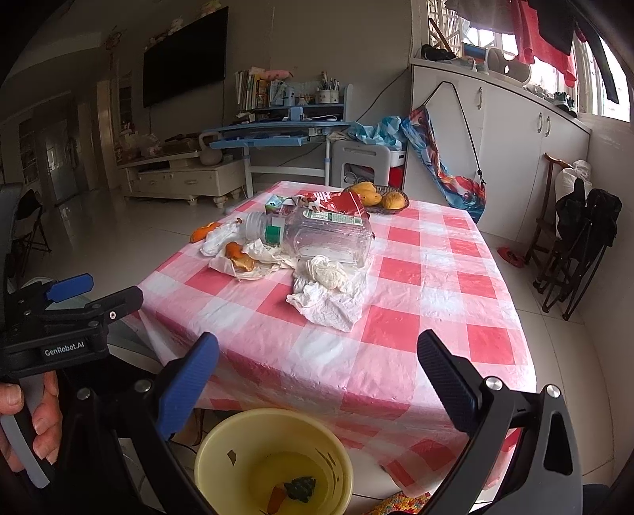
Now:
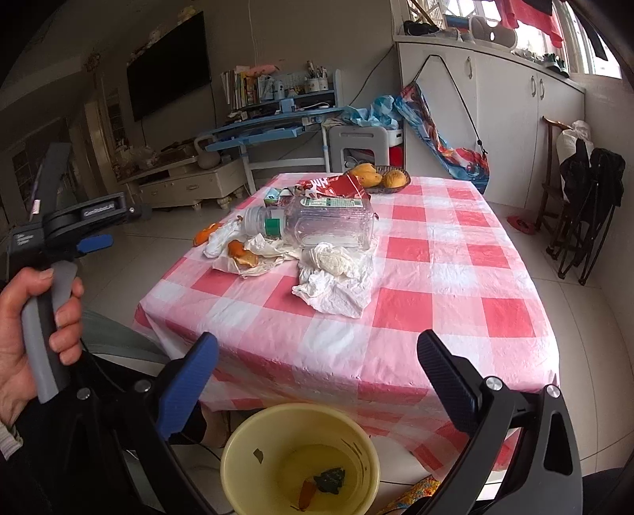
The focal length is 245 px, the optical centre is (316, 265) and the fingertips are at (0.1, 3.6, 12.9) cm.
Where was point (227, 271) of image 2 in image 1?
[222, 271]
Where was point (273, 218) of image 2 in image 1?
[274, 225]
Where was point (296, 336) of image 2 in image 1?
[286, 343]
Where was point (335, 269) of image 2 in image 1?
[329, 283]
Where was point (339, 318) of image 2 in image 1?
[330, 330]
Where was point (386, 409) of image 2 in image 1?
[365, 422]
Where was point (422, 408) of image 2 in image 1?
[401, 424]
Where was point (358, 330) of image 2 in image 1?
[347, 344]
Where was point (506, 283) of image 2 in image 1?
[491, 312]
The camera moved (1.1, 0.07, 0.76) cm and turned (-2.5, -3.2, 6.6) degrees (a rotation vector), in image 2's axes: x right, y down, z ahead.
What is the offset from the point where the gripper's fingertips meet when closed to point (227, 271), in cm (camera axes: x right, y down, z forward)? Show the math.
Same point in image 1: (222, 271)
Lens distortion: small
Without the rotation = (222, 271) rotated by (2.5, 3.2, -6.6) degrees = (238, 270)
Shift in x = 238 - 227 = 11 px
Pixels from centre = 238 - 316 = -78 px
Depth = (focal length × move right - pixels from centre × move ahead) / shift = (245 × 1.1 - (-78) × 0.76) / 11 = (269.5 - (-59.28)) / 11 = 328.78 / 11 = 29.9 cm
Right of the camera ≈ -11.5 cm
Down from the camera ≈ 0.7 cm
From the fingertips = (right, down, depth) - fingertips = (-11.5, 0.7, 29.9) - (0.1, 3.6, 12.9) = (-11.6, -2.9, 17.0) cm
Between the fingers? no
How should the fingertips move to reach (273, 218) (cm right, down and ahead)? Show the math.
Same point in image 1: (274, 225)
Lens distortion: small
Without the rotation = (274, 225) rotated by (2.5, 3.2, -6.6) degrees = (283, 219)
Shift in x = 283 - 273 = 10 px
Pixels from centre = 283 - 316 = -33 px
Depth = (focal length × move right - pixels from centre × move ahead) / shift = (245 × 1.1 - (-33) × 0.76) / 10 = (269.5 - (-25.08)) / 10 = 294.58 / 10 = 29.5 cm
Right of the camera ≈ -5.4 cm
Down from the camera ≈ -5.9 cm
From the fingertips = (right, down, depth) - fingertips = (-5.4, -5.9, 29.5) - (0.1, 3.6, 12.9) = (-5.5, -9.5, 16.6) cm
Between the fingers? no
